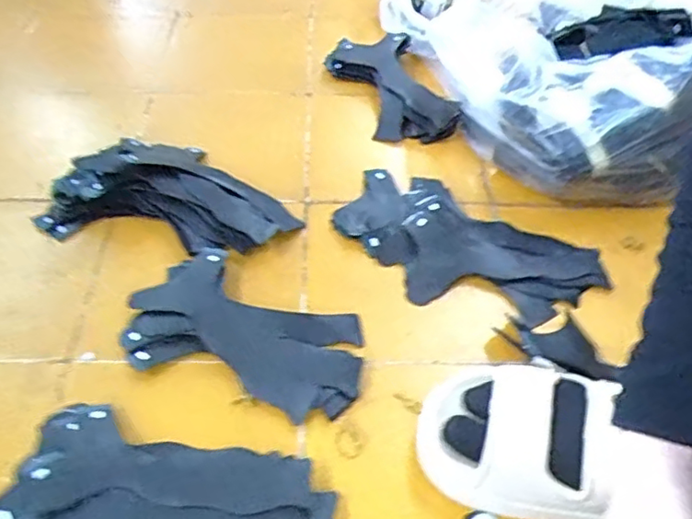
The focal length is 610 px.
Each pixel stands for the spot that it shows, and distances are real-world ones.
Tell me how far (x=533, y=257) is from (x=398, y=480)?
0.260 metres

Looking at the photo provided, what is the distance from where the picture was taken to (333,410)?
0.491 metres

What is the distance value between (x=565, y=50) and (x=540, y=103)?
0.432ft

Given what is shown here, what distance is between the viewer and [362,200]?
2.098ft

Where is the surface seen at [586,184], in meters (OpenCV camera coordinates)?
(0.240, -0.075, 0.617)

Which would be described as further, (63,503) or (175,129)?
(175,129)

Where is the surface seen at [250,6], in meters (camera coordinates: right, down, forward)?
(-0.144, -0.381, 0.932)

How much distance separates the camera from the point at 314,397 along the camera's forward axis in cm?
49.5

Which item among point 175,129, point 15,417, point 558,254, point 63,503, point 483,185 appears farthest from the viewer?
point 175,129

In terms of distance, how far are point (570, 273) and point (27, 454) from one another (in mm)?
496

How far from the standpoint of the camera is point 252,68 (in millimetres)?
944

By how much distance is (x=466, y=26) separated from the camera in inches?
31.25

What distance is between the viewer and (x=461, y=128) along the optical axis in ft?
2.354

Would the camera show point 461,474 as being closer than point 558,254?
Yes

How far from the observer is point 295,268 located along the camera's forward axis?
589mm

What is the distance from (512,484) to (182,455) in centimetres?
23.9

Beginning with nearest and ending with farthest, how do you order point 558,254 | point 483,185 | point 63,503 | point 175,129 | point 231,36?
point 63,503 < point 558,254 < point 483,185 < point 175,129 < point 231,36

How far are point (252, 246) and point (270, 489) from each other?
0.797 feet

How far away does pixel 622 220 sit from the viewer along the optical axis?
0.650m

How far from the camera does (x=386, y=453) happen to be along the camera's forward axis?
47.2 centimetres

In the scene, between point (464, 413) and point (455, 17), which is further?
point (455, 17)

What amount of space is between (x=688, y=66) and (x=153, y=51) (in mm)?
724

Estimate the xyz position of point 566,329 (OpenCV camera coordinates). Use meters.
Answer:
(0.183, 0.059, 0.511)
